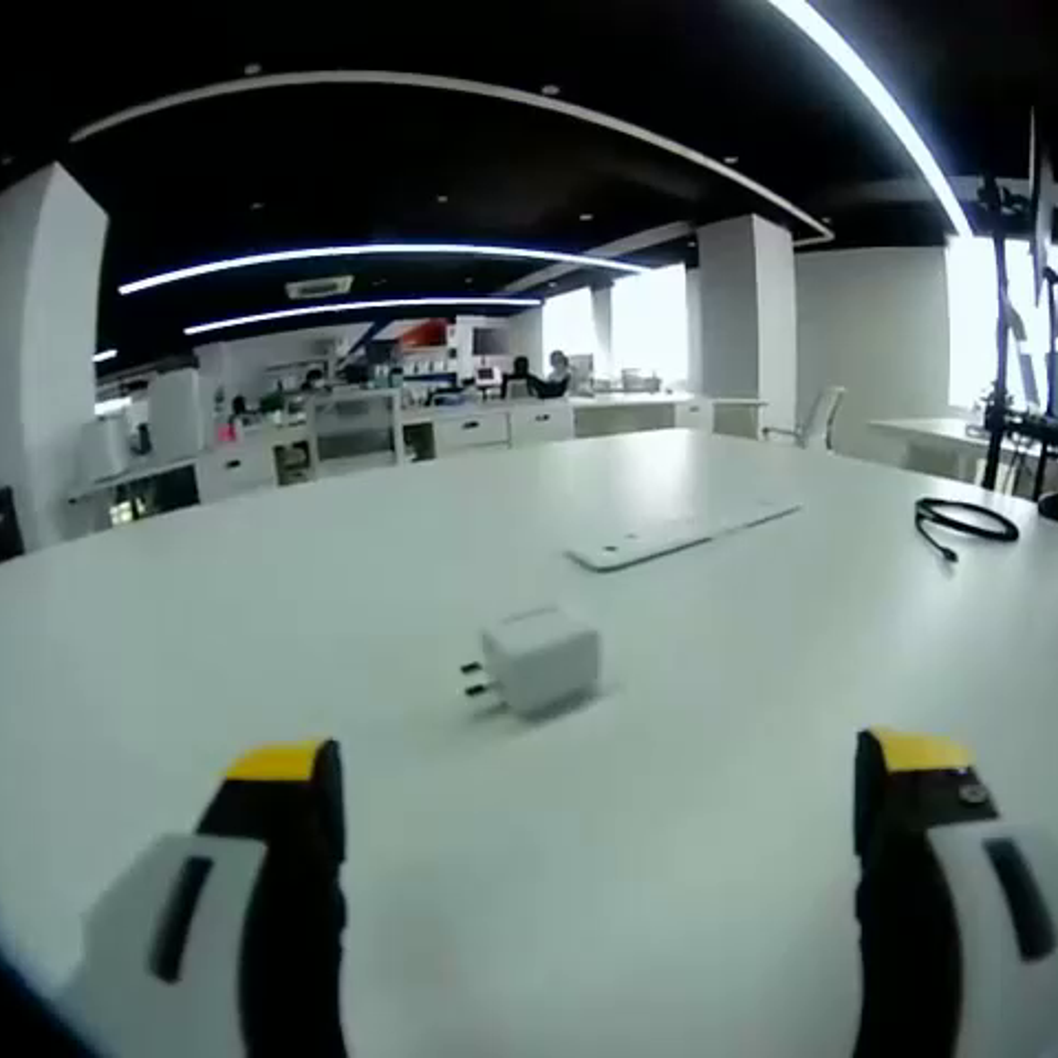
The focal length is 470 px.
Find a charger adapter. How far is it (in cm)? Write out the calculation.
Location: (541, 657)
Edges: (490, 677), (600, 644)
Apparent size = √((600 − 490)² + (677 − 644)²) = 115 px
Actual size ≈ 5.1 cm
Distance = focal length × actual size ÷ apparent size = 470 × 5.1 ÷ 115 = 20.8 cm
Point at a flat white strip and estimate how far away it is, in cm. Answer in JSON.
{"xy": [679, 532], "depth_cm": 43.0}
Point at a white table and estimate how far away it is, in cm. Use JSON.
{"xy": [757, 728], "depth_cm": 18.8}
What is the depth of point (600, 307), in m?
6.677
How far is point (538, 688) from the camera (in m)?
0.197
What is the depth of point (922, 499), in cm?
50.9
